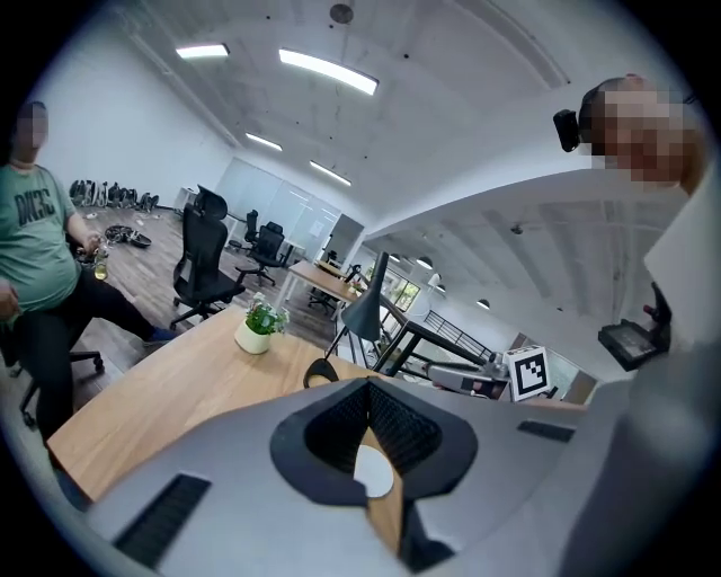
lens-to-pixel [512, 353] distance: 22.0 cm
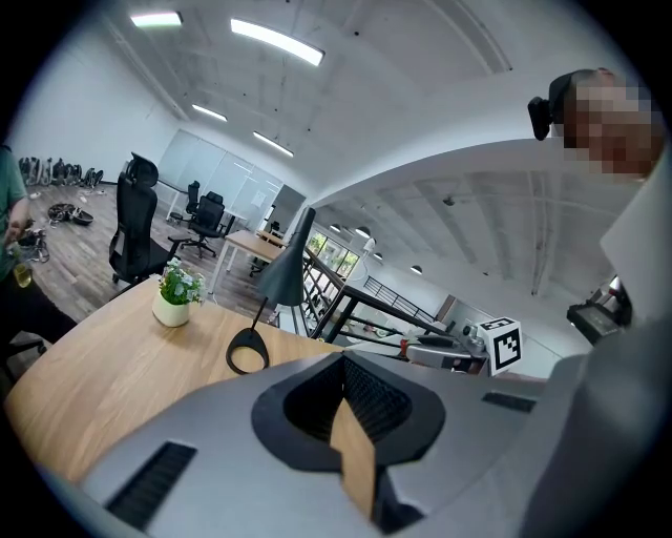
lens-to-pixel [205, 209] distance: 236.9 cm
